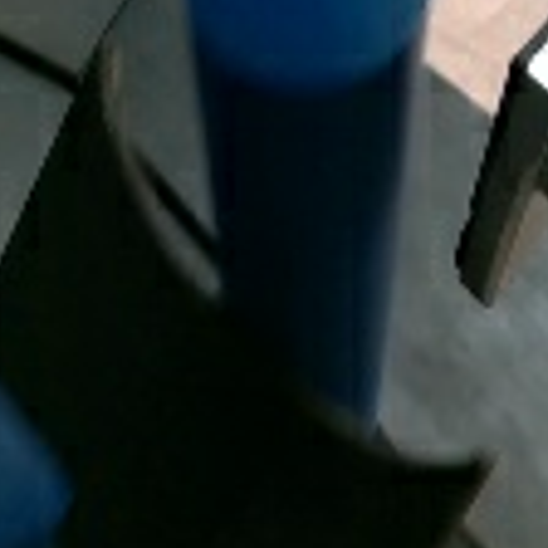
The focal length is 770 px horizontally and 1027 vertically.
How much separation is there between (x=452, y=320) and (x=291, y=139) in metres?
0.315

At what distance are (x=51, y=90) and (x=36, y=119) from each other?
0.069 meters

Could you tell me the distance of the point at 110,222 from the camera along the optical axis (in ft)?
0.592

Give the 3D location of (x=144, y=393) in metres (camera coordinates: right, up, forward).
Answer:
(-0.029, -0.020, 0.171)

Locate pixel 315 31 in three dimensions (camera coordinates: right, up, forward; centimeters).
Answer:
(0.6, 2.7, 11.4)

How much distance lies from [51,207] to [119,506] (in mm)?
59

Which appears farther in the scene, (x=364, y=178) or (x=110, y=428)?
(x=110, y=428)

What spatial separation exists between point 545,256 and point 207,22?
1.209 ft

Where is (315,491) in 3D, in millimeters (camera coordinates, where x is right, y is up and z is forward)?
(8, -31, 148)

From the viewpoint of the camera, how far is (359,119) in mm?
116

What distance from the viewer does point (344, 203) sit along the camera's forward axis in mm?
128

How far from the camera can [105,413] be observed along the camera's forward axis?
0.579 ft

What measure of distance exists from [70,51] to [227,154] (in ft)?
1.377

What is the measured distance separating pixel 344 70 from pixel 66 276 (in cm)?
10.0

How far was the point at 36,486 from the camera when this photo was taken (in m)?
0.094

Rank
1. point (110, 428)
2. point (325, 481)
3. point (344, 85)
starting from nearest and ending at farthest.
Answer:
point (344, 85)
point (325, 481)
point (110, 428)

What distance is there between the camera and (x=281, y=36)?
114 millimetres

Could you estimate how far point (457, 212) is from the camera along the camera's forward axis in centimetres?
45.8

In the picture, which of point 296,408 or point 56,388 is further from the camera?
point 56,388

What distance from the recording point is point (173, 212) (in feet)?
1.488

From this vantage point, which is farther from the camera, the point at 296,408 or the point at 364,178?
the point at 296,408

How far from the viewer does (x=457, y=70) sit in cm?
60.3

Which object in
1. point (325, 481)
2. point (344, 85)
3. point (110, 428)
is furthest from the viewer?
point (110, 428)
